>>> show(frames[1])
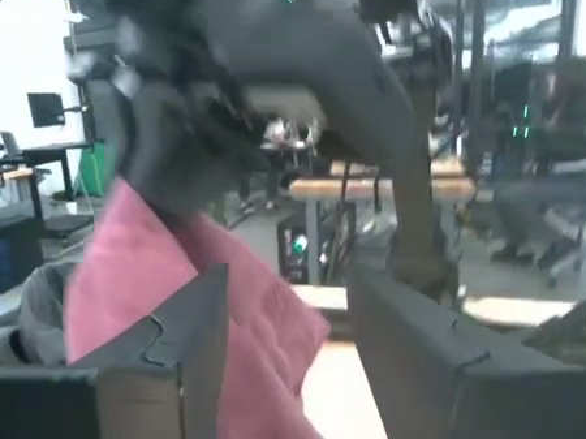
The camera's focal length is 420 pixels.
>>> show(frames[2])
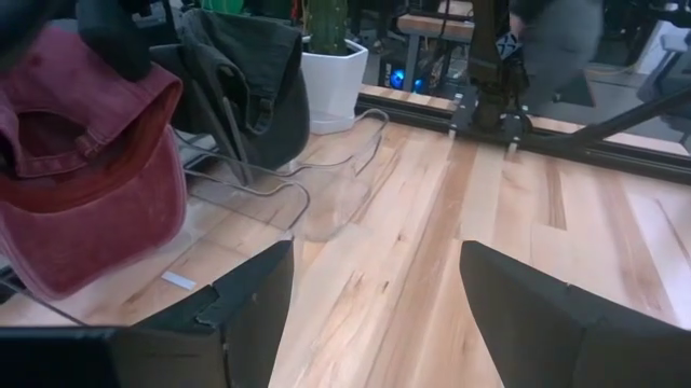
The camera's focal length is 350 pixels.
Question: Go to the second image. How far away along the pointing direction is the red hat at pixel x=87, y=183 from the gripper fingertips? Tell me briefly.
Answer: 20.5 centimeters along the approach axis.

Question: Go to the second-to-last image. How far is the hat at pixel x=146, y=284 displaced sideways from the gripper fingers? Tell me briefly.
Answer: Roughly 4.6 centimeters left.

